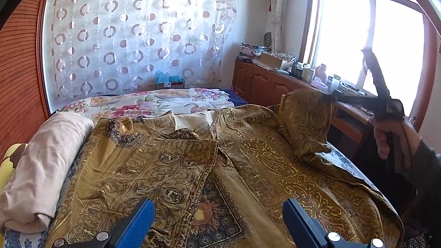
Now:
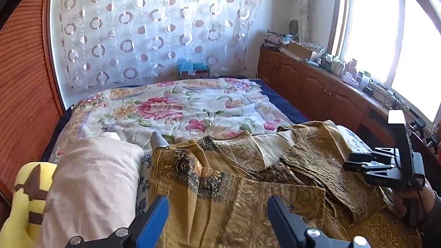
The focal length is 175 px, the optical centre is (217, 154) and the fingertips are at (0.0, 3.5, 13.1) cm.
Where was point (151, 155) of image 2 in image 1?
[96, 124]
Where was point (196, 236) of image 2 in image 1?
[105, 166]
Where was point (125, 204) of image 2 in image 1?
[69, 144]
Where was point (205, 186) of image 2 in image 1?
[123, 140]
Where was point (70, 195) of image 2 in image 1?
[40, 140]
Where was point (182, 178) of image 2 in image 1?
[108, 133]
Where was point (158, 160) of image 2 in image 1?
[98, 124]
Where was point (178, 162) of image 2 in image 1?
[109, 124]
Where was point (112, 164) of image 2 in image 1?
[69, 124]
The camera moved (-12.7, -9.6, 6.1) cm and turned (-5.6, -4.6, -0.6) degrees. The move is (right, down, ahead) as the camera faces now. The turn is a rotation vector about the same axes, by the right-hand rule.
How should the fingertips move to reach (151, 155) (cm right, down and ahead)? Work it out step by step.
In image 1: (96, 124)
Lens distortion: too large to triangulate
Estimated depth ≈ 24.4 cm
Right of the camera ≈ -9.6 cm
Down from the camera ≈ 0.1 cm
Offset = (right, down, depth) - fingertips = (-9.6, 0.1, 24.4) - (0.0, 3.5, 13.1) = (-9.6, -3.4, 11.3) cm
Would closing now pinch that exact spot? no
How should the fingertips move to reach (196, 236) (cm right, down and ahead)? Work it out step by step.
In image 1: (105, 166)
Lens distortion: significant, but it mostly cancels in the depth
Corrected for the turn = (105, 166) rotated by (5.6, 4.6, 0.6) degrees = (124, 148)
Disparity in y = 148 - 236 = -88 px
Pixels from centre = 148 - 154 = -6 px
Depth = (focal length × move down - pixels from centre × move ahead) / disparity = (175 × (-9.6) - (-6) × 6.1) / (-88) = (-1680 - (-36.6)) / (-88) = -1643.4 / (-88) = 18.7 cm
Right of the camera ≈ -2.4 cm
Down from the camera ≈ 9.5 cm
Offset = (right, down, depth) - fingertips = (-2.4, 9.5, 18.7) - (0.0, 3.5, 13.1) = (-2.4, 6.0, 5.6) cm
Would closing now pinch that exact spot? no
